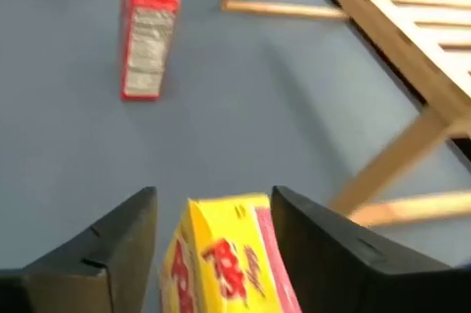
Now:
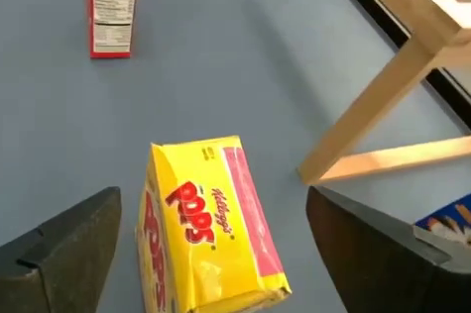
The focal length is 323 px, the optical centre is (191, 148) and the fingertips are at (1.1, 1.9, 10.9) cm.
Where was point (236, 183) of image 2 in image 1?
[266, 242]
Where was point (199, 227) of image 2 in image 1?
[233, 284]
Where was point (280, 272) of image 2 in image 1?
out of view
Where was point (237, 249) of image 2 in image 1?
[267, 308]
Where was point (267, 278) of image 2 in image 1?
out of view
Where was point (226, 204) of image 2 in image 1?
[256, 262]
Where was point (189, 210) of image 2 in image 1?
[224, 267]
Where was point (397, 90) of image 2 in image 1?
[415, 152]
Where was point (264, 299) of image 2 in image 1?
out of view
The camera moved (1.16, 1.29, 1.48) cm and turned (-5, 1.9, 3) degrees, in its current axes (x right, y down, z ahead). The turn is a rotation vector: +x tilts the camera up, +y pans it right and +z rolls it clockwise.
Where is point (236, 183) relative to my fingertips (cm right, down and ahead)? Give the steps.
Match in image 1: (266, 242)
Lens distortion: small
Corrected for the turn = (266, 242) rotated by (5, -1.9, -3) degrees = (257, 208)
Shift in y = 208 - 183 = 25 px
Pixels from centre = 208 - 148 = 60 px
Depth = (focal length · move down - pixels from centre · move ahead) / shift = (323 · 1.29 - 60 · 1.48) / 25 = (416.67 - 88.8) / 25 = 327.87 / 25 = 13.1 cm
Right of the camera = (x - centre x) · depth / focal length = (236 - 191) · 13.1 / 323 = 1.8 cm
Down from the camera = (y - centre y) · depth / focal length = (183 - 148) · 13.1 / 323 = 1.4 cm
From the fingertips = (right, down, depth) - fingertips = (1.8, 1.4, 13.1) - (1.1, 1.9, 10.9) = (0.7, -0.5, 2.2) cm
Would closing now pinch that exact spot? no
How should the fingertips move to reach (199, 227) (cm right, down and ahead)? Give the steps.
Match in image 1: (233, 284)
Lens distortion: small
Corrected for the turn = (233, 284) rotated by (5, -1.9, -3) degrees = (227, 249)
Shift in x = 227 - 199 = 28 px
Pixels from centre = 227 - 191 = 36 px
Depth = (focal length · move right - pixels from centre · move ahead) / shift = (323 · 1.16 - 36 · 1.48) / 28 = (374.68 - 53.28) / 28 = 321.4 / 28 = 11.5 cm
Right of the camera = (x - centre x) · depth / focal length = (199 - 191) · 11.5 / 323 = 0.3 cm
Down from the camera = (y - centre y) · depth / focal length = (227 - 148) · 11.5 / 323 = 2.8 cm
From the fingertips = (right, down, depth) - fingertips = (0.3, 2.8, 11.5) - (1.1, 1.9, 10.9) = (-0.8, 0.9, 0.6) cm
Would closing now pinch that exact spot? maybe
